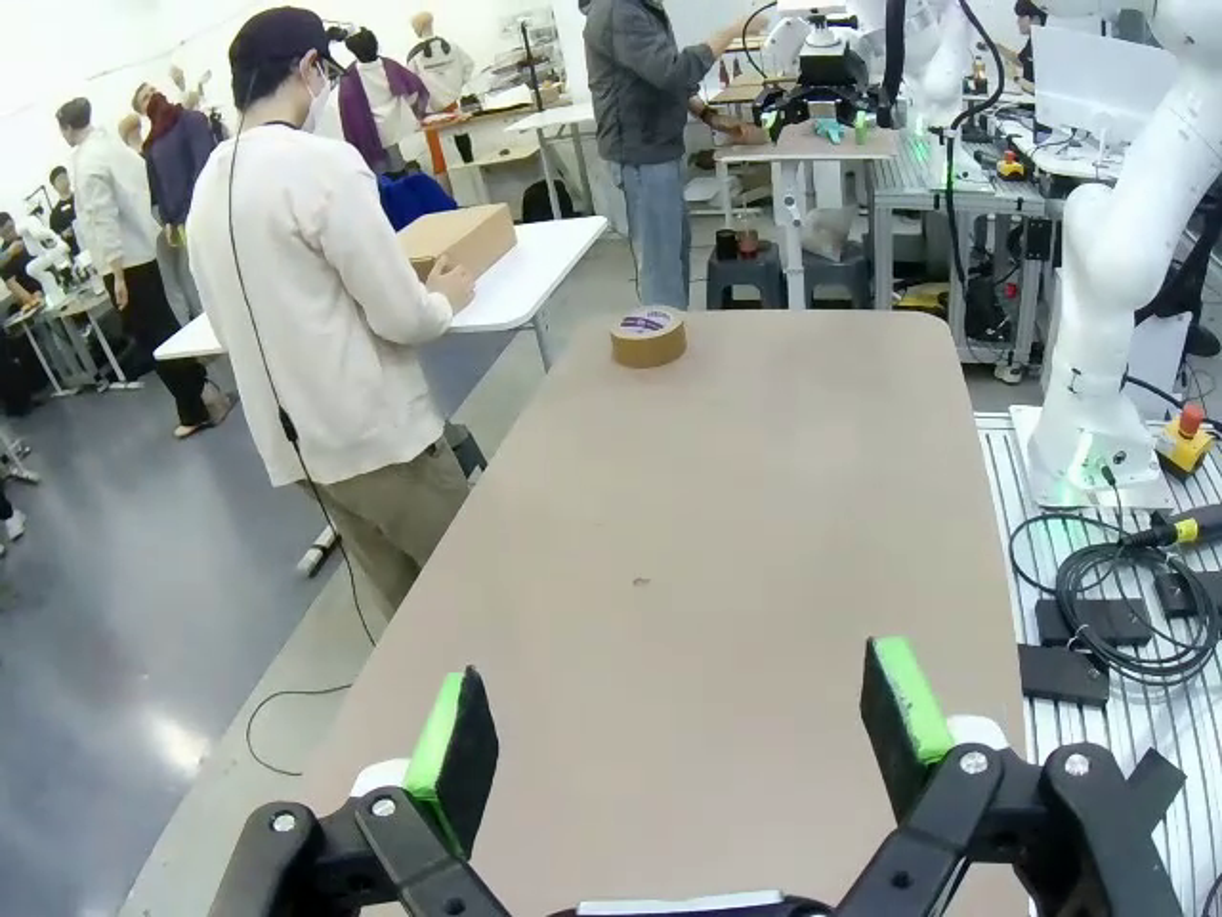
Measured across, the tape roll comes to 10.4 centimeters.
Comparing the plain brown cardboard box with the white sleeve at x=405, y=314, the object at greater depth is the plain brown cardboard box.
